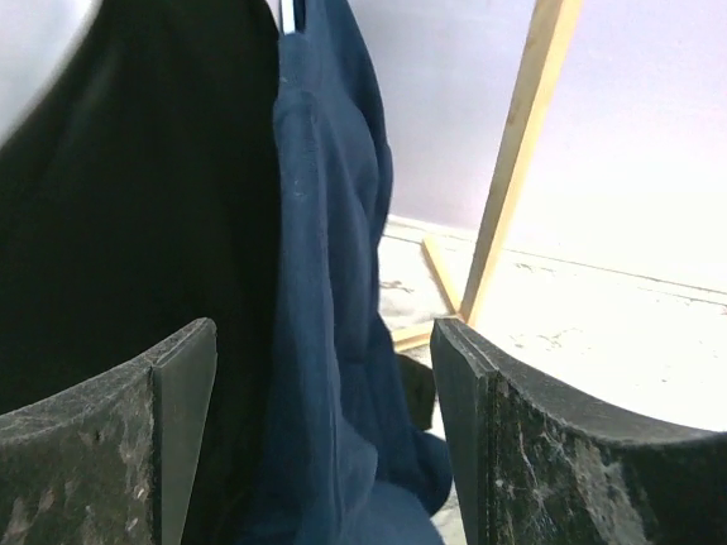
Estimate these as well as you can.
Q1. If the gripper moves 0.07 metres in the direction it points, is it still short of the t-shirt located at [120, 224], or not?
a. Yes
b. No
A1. a. Yes

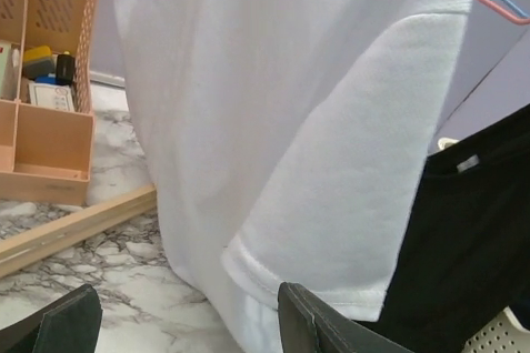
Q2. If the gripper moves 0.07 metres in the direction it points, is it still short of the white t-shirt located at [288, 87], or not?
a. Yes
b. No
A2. a. Yes

